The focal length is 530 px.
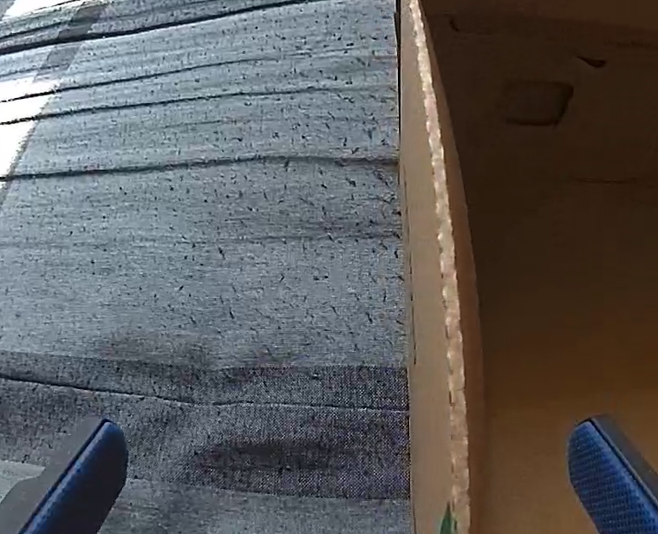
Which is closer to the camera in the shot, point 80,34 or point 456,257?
point 456,257

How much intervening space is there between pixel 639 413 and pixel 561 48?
0.147 metres

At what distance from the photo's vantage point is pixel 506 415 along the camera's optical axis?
196 millimetres

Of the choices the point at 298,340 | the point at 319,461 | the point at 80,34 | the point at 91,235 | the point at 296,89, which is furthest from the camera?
the point at 80,34

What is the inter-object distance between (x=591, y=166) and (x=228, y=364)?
189 millimetres

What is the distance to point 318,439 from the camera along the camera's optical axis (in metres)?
0.199

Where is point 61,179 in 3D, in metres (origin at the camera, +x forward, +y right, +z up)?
(0.276, -0.152, 0.050)

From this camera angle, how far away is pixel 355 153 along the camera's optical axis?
0.262 meters

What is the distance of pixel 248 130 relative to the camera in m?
0.278

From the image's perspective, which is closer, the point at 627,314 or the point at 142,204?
the point at 627,314

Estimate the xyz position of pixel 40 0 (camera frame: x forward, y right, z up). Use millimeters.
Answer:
(377, -253, 232)

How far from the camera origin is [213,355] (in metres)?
0.220

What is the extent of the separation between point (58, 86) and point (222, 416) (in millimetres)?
255

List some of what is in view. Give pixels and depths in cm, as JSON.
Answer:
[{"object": "cardboard box", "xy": [656, 277], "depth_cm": 21.1}]

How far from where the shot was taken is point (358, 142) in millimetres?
265

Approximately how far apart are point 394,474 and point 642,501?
127 millimetres

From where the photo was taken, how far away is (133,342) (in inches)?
8.88

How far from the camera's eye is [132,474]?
196 millimetres
